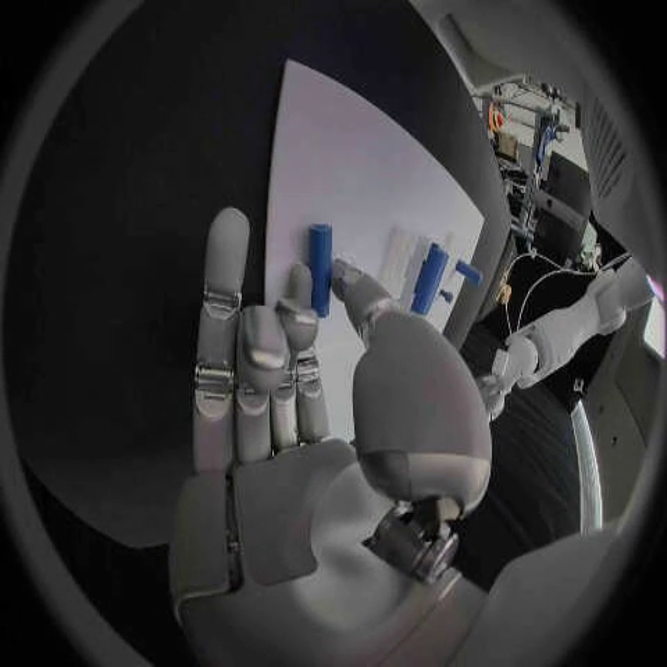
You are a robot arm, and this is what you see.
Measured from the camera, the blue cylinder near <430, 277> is 0.169 metres away.
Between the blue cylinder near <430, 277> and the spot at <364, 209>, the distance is 0.091 metres.
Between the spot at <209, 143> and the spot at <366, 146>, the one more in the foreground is the spot at <209, 143>.
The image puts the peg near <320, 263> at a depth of 0.113 metres.
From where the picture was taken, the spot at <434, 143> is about 0.131 metres away.
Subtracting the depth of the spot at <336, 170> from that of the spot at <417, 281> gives 0.081 metres.
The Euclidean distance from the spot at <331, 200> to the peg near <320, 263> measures 0.035 metres.
